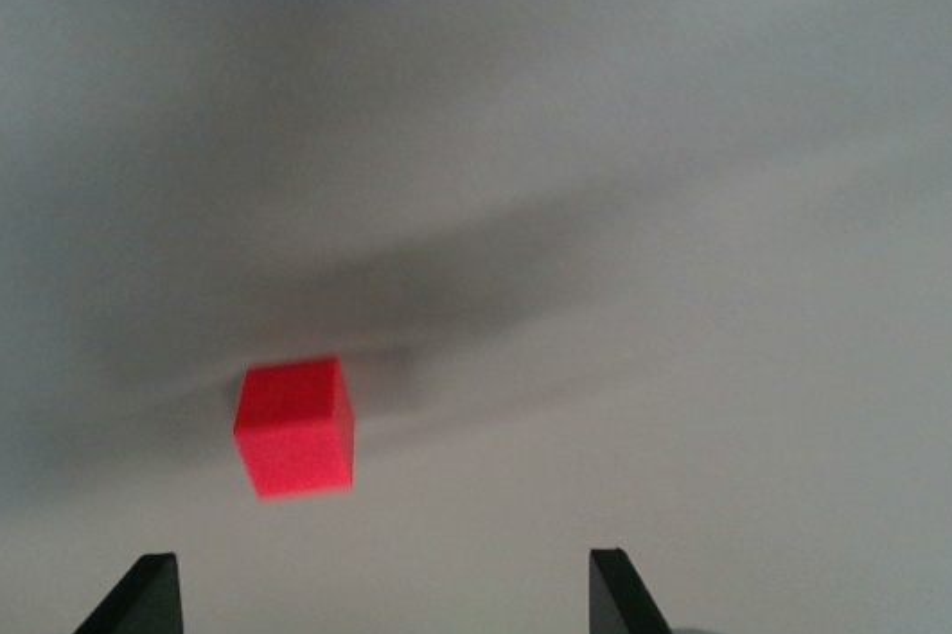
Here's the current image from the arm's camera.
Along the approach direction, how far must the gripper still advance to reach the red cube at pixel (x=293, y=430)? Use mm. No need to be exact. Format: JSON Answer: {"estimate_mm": 78}
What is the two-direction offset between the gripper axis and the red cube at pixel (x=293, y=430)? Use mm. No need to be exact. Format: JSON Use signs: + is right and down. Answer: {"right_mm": -36, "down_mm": -9}
